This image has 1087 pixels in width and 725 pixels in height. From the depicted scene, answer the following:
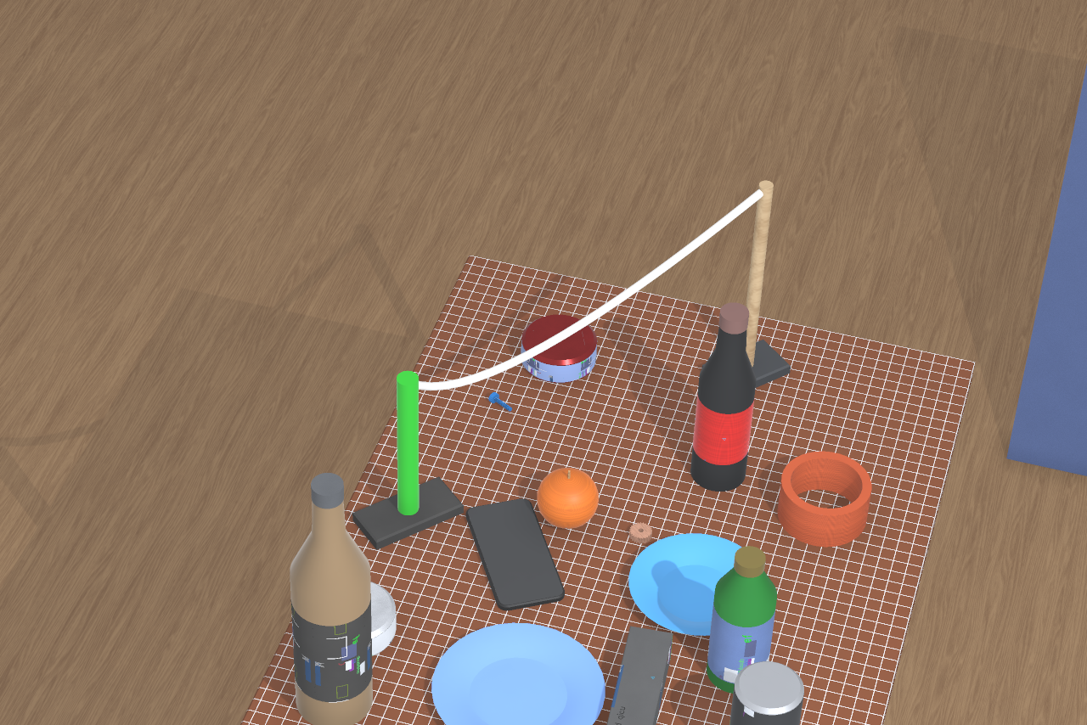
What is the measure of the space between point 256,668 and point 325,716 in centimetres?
127.0

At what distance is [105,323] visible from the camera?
14.538ft

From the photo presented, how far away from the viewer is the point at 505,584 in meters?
2.793

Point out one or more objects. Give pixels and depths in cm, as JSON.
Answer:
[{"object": "can", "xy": [563, 355], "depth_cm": 301.6}, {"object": "gear", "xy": [640, 532], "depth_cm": 285.4}]

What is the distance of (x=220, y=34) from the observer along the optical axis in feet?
16.526

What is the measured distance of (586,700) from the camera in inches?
105.36

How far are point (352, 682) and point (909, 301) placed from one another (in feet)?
6.945

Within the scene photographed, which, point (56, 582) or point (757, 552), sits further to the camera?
point (56, 582)

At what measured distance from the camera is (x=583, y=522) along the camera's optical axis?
2845 mm

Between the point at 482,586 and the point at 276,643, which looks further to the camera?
the point at 276,643

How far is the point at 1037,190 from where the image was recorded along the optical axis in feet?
15.634

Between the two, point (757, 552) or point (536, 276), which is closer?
point (757, 552)

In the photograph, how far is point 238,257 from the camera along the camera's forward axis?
4565 mm

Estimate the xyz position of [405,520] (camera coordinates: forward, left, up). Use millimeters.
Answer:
(2847, 145, -167)

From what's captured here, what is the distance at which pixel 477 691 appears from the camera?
2.691 meters

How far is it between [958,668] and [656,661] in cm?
135.5

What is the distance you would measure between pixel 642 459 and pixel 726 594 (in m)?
0.345

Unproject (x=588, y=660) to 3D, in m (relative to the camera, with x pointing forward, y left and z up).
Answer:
(2.713, -0.045, -0.298)
